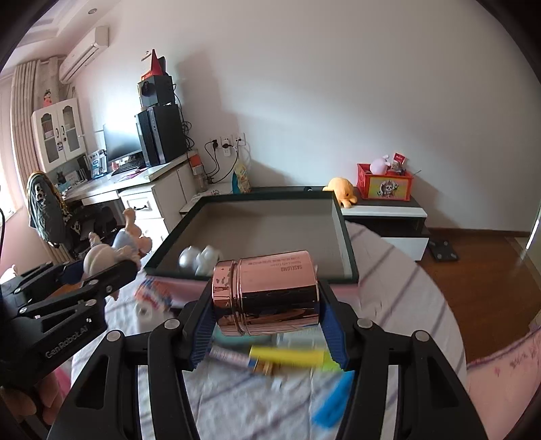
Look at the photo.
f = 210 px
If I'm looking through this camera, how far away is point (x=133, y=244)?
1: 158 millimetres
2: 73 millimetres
1: 158 millimetres
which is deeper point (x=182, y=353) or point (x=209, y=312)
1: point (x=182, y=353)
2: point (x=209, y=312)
2: point (x=209, y=312)
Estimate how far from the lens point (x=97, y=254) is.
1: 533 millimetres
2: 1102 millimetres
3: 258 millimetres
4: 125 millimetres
4: 125 millimetres
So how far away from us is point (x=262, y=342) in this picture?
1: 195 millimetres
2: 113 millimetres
1: 195 millimetres
